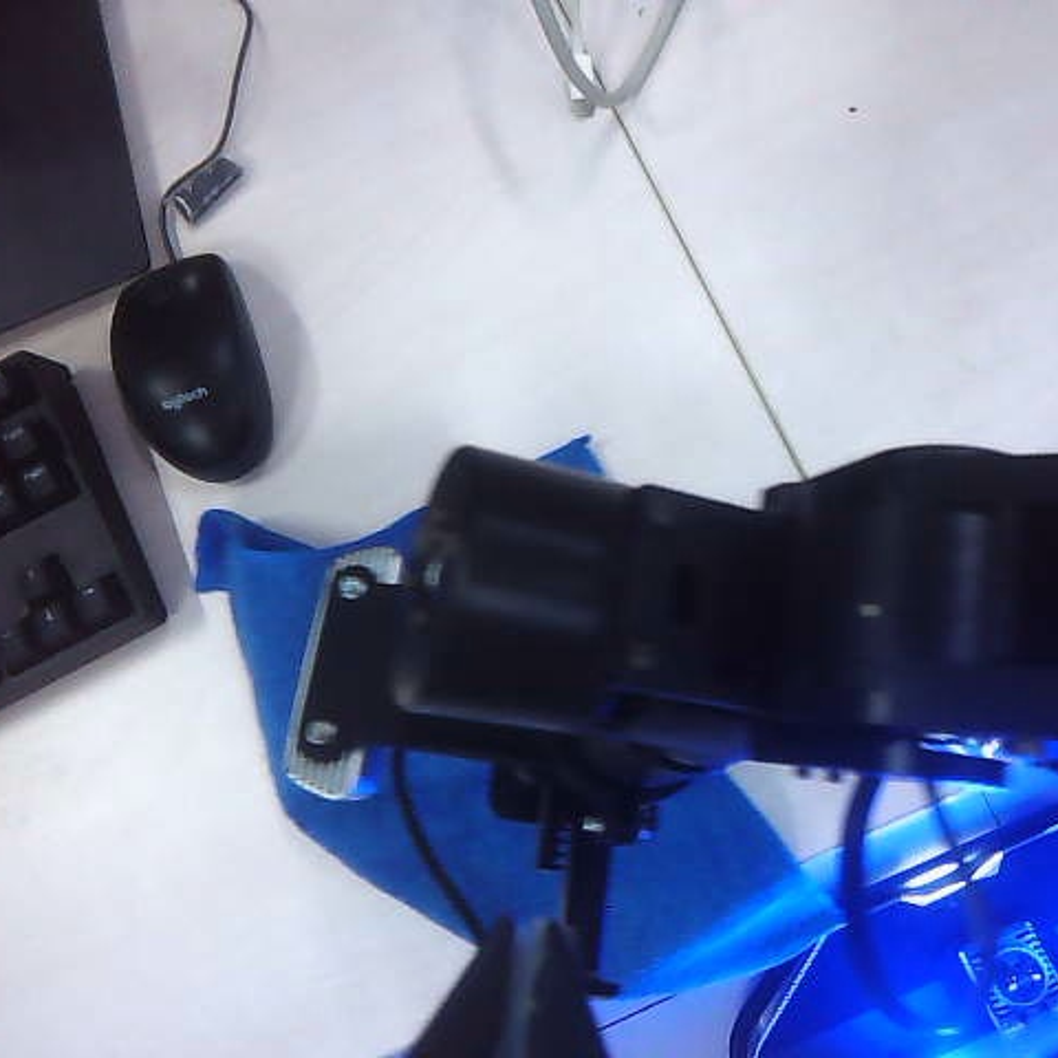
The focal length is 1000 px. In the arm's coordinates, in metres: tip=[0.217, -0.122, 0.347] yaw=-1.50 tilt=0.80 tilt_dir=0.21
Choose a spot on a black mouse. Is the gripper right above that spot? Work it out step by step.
Black mouse: at (195, 395)
Spot straight below the gripper: (705, 853)
Error right in the image ≈ -0.220 m
Error up in the image ≈ 0.184 m
Image right, in the arm's axes = (cos(yaw), sin(yaw)) = (cos(-1.50), sin(-1.50)) = (0.071, -0.997)
Image up, in the arm's axes = (-sin(yaw), cos(yaw)) = (0.997, 0.071)
Move = error right · image right + error up · image up = -0.220 · (0.071, -0.997) + 0.184 · (0.997, 0.071) = (0.168, 0.232) m
Target = tip + move = (0.217, -0.122) + (0.168, 0.232) = (0.385, 0.110) m
Length of the move = √(0.168² + 0.232²) = 0.286 m
Lined up (within 0.02 m)? 0.286 ≥ 0.02, so no
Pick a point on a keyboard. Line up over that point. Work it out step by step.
Keyboard: at (1, 554)
Spot straight below the gripper: (705, 853)
Error right in the image ≈ -0.300 m
Error up in the image ≈ 0.113 m
Image right, in the arm's axes = (cos(yaw), sin(yaw)) = (cos(-1.50), sin(-1.50)) = (0.071, -0.997)
Image up, in the arm's axes = (-sin(yaw), cos(yaw)) = (0.997, 0.071)
Move = error right · image right + error up · image up = -0.300 · (0.071, -0.997) + 0.113 · (0.997, 0.071) = (0.091, 0.307) m
Target = tip + move = (0.217, -0.122) + (0.091, 0.307) = (0.308, 0.185) m
Length of the move = √(0.091² + 0.307²) = 0.320 m
Lined up before the move (within 0.02 m)? 0.320 ≥ 0.02, so no
